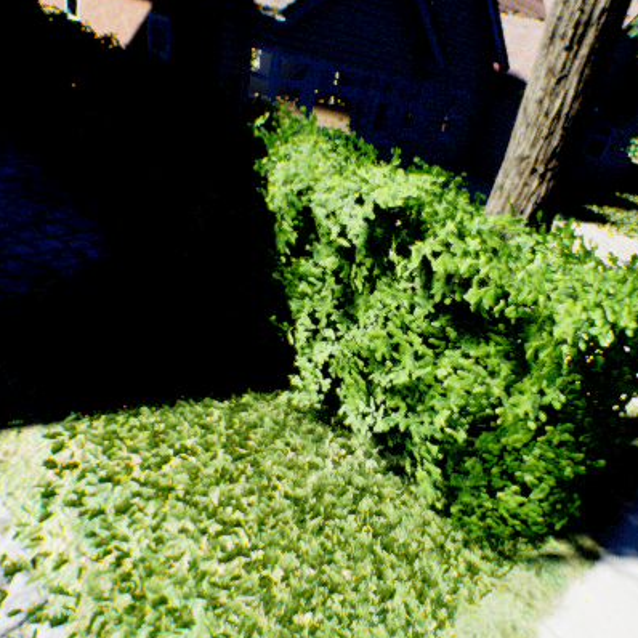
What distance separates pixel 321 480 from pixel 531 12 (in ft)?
79.4

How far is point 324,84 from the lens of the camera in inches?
982

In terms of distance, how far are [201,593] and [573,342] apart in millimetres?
2621

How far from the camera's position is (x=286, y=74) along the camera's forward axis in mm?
23408

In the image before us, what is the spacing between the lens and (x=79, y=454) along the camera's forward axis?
3.97 meters

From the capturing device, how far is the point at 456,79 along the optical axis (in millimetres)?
15646

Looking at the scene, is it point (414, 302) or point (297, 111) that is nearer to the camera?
point (414, 302)

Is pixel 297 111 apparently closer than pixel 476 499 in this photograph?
No

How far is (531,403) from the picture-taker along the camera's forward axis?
10.1 feet

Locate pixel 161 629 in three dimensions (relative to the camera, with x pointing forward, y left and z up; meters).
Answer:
(2.95, 0.84, -1.71)

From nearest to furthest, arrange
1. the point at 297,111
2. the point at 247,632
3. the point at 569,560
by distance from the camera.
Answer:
1. the point at 247,632
2. the point at 569,560
3. the point at 297,111

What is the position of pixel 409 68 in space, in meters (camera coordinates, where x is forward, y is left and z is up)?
(12.59, -2.33, 6.25)

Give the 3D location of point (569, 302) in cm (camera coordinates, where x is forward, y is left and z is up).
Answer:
(271, -141, 10)

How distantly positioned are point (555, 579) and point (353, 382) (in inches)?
80.3

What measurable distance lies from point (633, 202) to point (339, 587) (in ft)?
75.3

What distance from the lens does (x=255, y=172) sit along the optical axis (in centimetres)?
480

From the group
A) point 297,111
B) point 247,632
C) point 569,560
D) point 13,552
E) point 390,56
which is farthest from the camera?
point 297,111

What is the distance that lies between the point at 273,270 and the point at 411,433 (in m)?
1.90

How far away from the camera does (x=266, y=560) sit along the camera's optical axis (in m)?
3.35

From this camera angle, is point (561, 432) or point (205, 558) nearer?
point (561, 432)

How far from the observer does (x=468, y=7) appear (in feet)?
47.6

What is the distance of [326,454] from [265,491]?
0.65 m

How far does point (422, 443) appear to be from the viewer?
4.09 m
